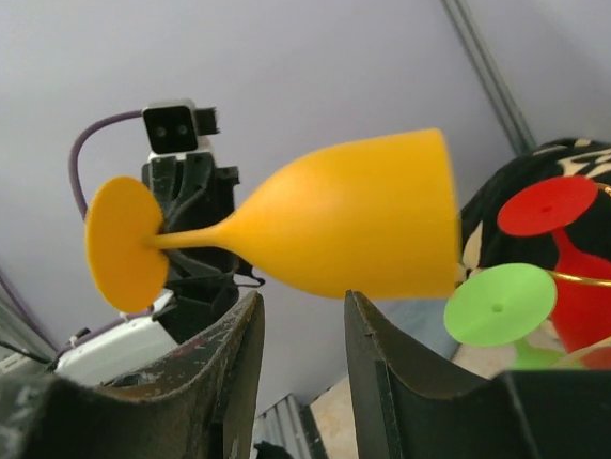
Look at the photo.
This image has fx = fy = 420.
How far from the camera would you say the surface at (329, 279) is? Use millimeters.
Around 190 mm.
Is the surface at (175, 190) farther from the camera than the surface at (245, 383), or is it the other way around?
The surface at (175, 190).
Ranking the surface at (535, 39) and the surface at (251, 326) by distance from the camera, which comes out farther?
The surface at (535, 39).
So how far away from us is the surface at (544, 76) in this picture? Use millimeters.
Around 751 mm.
